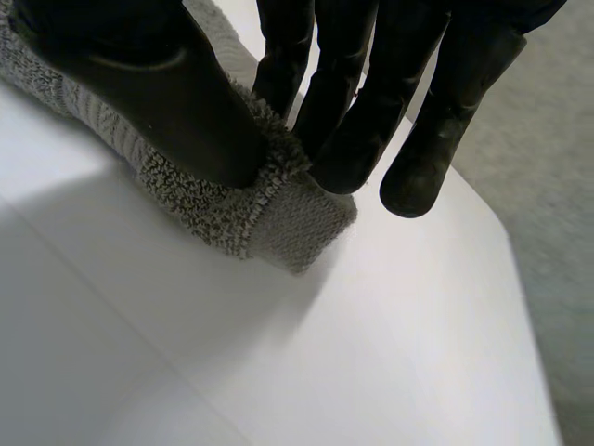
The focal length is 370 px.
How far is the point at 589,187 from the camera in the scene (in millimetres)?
514

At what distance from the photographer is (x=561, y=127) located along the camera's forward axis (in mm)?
500

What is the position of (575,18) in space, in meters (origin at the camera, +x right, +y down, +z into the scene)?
(0.349, -0.250, 0.450)

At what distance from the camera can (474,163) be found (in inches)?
22.22

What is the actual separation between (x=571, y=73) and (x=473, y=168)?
16.7cm

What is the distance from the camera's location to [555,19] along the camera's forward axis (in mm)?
457

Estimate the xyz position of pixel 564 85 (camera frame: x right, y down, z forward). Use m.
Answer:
(0.359, -0.179, 0.480)

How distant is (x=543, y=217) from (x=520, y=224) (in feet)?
0.11

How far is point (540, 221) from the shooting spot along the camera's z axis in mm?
559

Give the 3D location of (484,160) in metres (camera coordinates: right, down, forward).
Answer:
(0.292, -0.091, 0.557)

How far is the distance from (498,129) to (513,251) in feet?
0.60

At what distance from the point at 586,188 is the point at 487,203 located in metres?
0.13

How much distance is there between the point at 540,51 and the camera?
1.561ft

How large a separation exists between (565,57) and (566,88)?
0.130 ft

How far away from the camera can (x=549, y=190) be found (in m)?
0.54

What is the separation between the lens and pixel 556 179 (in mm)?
528

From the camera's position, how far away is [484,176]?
22.30 inches
